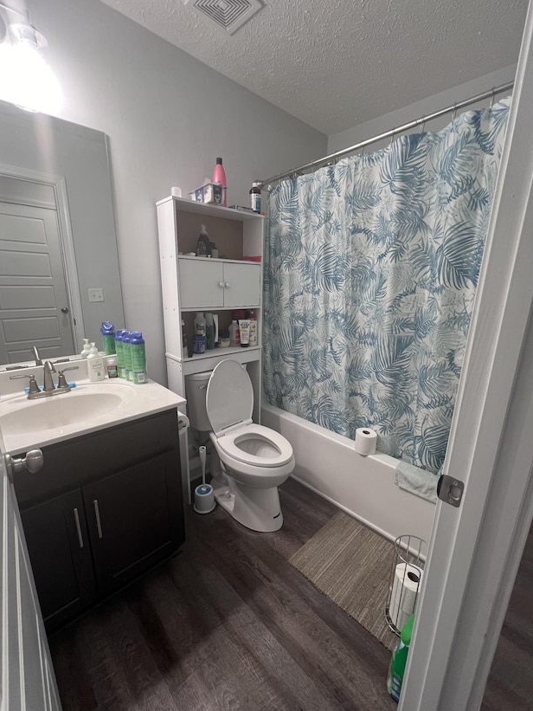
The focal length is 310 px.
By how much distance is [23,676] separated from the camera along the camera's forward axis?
0.43 metres

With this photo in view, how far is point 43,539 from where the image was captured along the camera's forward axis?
1002 mm

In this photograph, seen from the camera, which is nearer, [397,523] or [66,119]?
[66,119]

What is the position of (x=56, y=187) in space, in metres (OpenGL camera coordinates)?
(-0.92, 0.74, -1.35)

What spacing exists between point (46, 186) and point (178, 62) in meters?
0.99

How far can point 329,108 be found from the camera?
2.08m

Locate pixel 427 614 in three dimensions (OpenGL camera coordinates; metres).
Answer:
(0.35, -0.56, -0.67)

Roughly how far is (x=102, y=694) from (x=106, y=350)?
50.8 inches

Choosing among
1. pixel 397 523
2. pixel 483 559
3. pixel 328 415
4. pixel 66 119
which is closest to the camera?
pixel 483 559

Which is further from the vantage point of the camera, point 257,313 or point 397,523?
point 257,313

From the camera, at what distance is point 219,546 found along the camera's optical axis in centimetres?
155

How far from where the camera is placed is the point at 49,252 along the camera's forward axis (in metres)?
1.35

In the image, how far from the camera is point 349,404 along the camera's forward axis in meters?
1.83

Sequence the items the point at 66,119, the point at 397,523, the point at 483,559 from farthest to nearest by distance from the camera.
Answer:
the point at 397,523 → the point at 66,119 → the point at 483,559

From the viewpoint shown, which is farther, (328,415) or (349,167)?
(328,415)

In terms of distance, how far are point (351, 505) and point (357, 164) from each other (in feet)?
6.15

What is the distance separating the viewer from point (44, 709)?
0.54 metres

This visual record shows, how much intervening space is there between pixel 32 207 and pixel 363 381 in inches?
70.7

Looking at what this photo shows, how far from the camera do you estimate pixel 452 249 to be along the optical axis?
131cm

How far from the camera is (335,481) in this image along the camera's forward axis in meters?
1.86

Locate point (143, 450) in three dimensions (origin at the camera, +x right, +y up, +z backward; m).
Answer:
(-0.49, -0.37, -1.20)

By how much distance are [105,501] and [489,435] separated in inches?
48.0

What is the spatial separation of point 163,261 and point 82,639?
1.68 m
